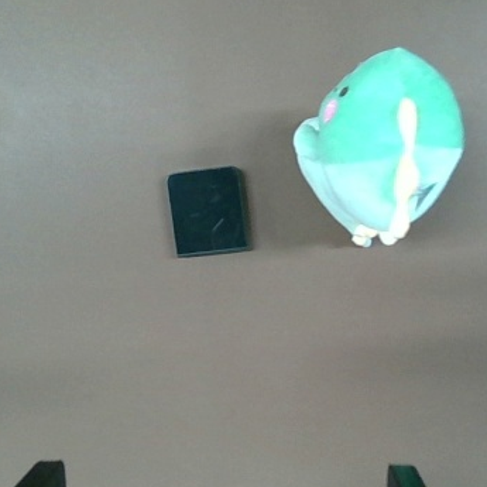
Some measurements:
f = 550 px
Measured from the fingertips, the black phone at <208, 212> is 40.2 cm away.
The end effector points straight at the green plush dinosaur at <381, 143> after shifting 9.0 cm to the right and 12.6 cm up.
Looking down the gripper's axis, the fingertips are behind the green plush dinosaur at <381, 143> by 21.8 cm.
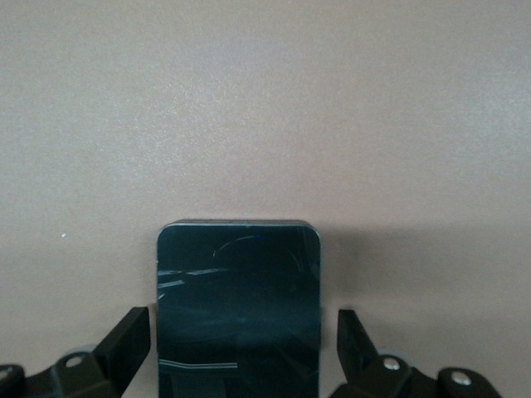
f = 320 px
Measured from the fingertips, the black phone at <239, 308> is 2.6 cm away.
